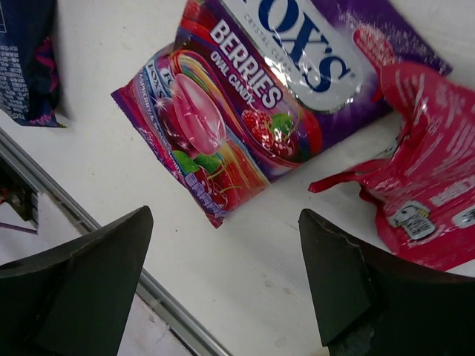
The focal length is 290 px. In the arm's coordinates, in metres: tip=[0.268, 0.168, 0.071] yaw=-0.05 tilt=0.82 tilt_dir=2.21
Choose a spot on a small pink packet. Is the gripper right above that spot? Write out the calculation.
Small pink packet: at (419, 185)
Where the gripper would land: (278, 186)
Gap right in the picture ≈ 0.080 m
Gap up in the picture ≈ 0.022 m
Picture right, in the arm's axes = (cos(yaw), sin(yaw)) = (cos(-0.05), sin(-0.05)) = (0.999, -0.050)
Picture up, in the arm's axes = (-sin(yaw), cos(yaw)) = (0.050, 0.999)
Move = gap right × picture right + gap up × picture up = 0.080 × (0.999, -0.050) + 0.022 × (0.050, 0.999) = (0.081, 0.018) m
Target = tip + move = (0.268, 0.168) + (0.081, 0.018) = (0.349, 0.186) m
Length of the move = √(0.081² + 0.018²) = 0.083 m
Lined up (within 0.02 m)? 0.083 ≥ 0.02, so no
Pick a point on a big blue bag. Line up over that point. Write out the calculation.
Big blue bag: at (28, 72)
Where the gripper would land: (278, 186)
Gap right in the picture ≈ -0.247 m
Gap up in the picture ≈ 0.079 m
Picture right, in the arm's axes = (cos(yaw), sin(yaw)) = (cos(-0.05), sin(-0.05)) = (0.999, -0.050)
Picture up, in the arm's axes = (-sin(yaw), cos(yaw)) = (0.050, 0.999)
Move = gap right × picture right + gap up × picture up = -0.247 × (0.999, -0.050) + 0.079 × (0.050, 0.999) = (-0.243, 0.091) m
Target = tip + move = (0.268, 0.168) + (-0.243, 0.091) = (0.025, 0.259) m
Length of the move = √((-0.243)² + 0.091²) = 0.259 m
Already lined up (within 0.02 m)? 0.259 ≥ 0.02, so no
